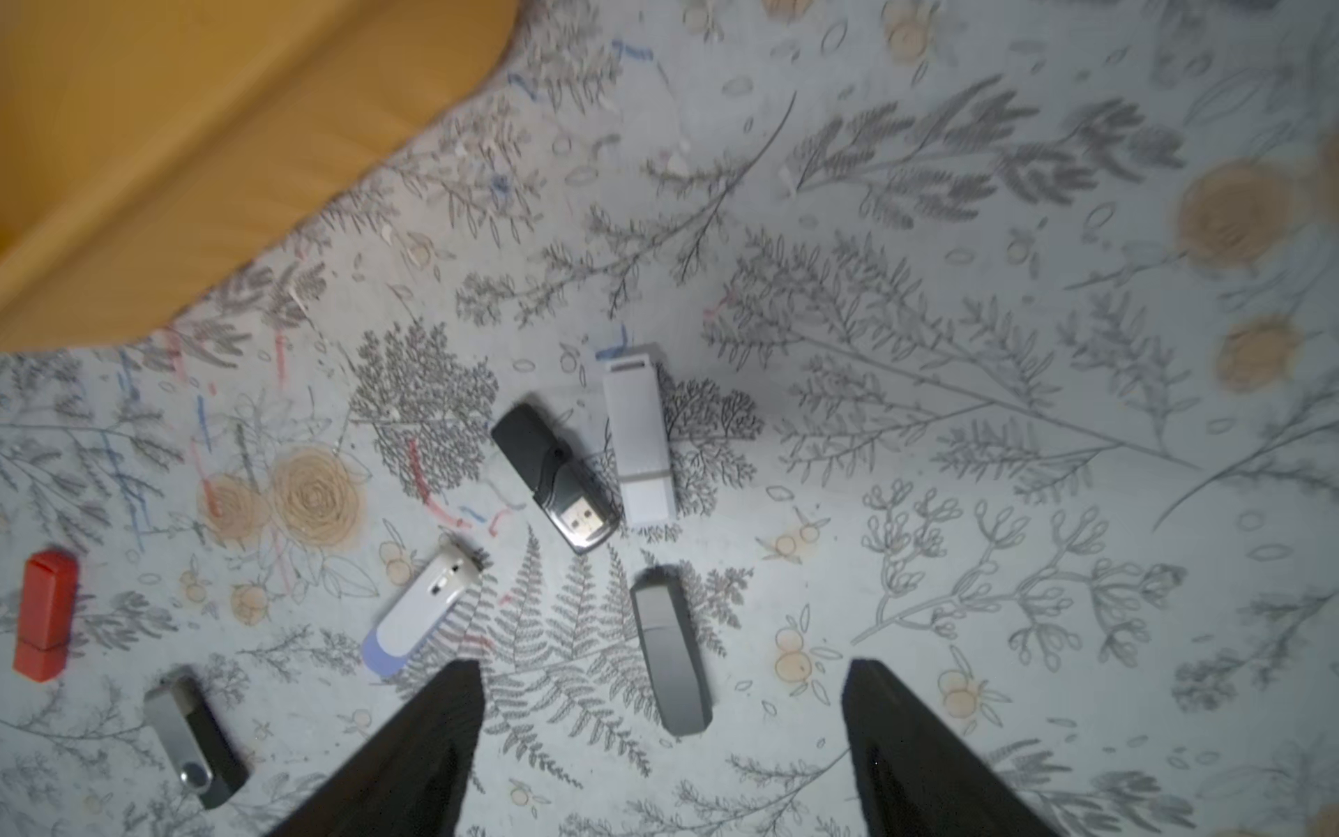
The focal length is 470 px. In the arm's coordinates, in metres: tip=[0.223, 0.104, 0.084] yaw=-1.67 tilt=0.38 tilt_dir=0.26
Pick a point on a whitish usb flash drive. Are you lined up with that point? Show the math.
Whitish usb flash drive: pixel (448, 577)
Going straight down, the gripper lands at: (695, 543)
Gap right in the picture ≈ -0.092 m
Gap up in the picture ≈ -0.015 m
Picture right, in the arm's axes = (cos(yaw), sin(yaw)) = (cos(-1.67), sin(-1.67)) = (-0.099, -0.995)
Picture up, in the arm's axes = (-sin(yaw), cos(yaw)) = (0.995, -0.099)
Move = gap right × picture right + gap up × picture up = -0.092 × (-0.099, -0.995) + (-0.015) × (0.995, -0.099) = (-0.006, 0.093) m
Target = tip + move = (0.223, 0.104) + (-0.006, 0.093) = (0.217, 0.197) m
Length of the move = √((-0.006)² + 0.093²) = 0.093 m
Lined up (within 0.02 m)? 0.093 ≥ 0.02, so no
